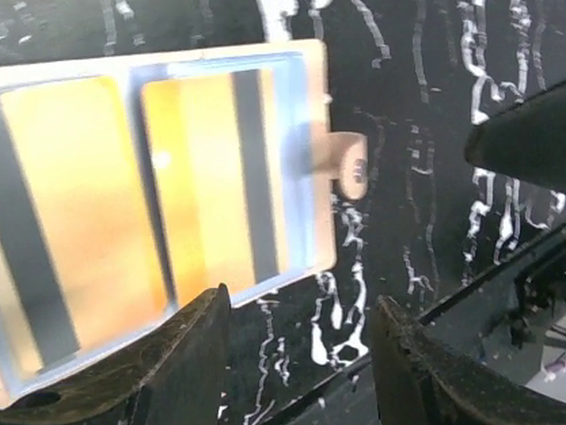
[INFO] distance camera to the point at (269, 102): 213 mm
[INFO] point-to-point distance the point at (300, 22)–the point at (269, 102): 38 mm
[INFO] nearer the camera, the point at (170, 52) or the point at (421, 361): The point at (421, 361)
[INFO] direct distance the point at (327, 41)–the point at (421, 361): 172 mm
[INFO] the point at (300, 22) depth estimate: 222 mm
